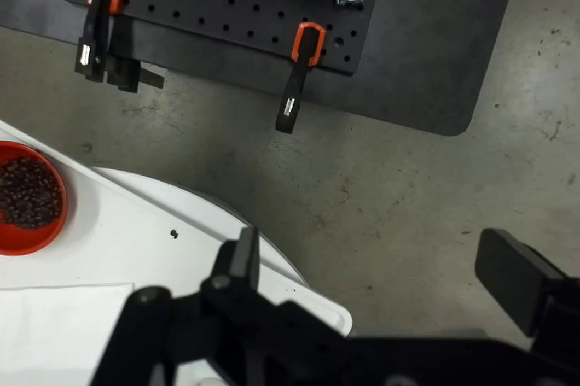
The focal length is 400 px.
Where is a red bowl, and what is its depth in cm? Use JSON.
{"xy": [7, 239], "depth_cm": 59.7}
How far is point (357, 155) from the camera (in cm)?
134.2
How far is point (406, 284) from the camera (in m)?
1.421
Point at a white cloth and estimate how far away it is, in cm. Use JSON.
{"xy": [14, 328], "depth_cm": 63.9}
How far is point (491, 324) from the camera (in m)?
1.450
